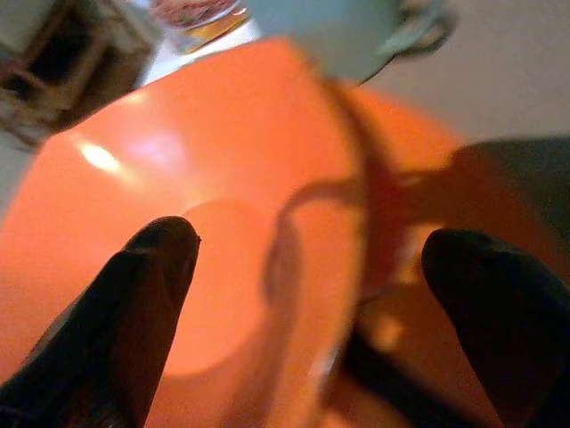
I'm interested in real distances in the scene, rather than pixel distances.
Measured point to point, point 482,372 and point 462,305 are 0.014 m apart.
Point 151,245 is at a depth of 0.079 m.
Point 492,389 sits 0.075 m from the camera.
The segment joining point 454,149 and point 151,245 has a length of 0.138 m.
Comparing point 462,305 and point 536,299, the smaller distance from the camera belongs to point 536,299.
The nearer to the camera, of point 454,149 and point 169,285, is point 169,285.
Point 482,372 sits 0.079 m from the camera.
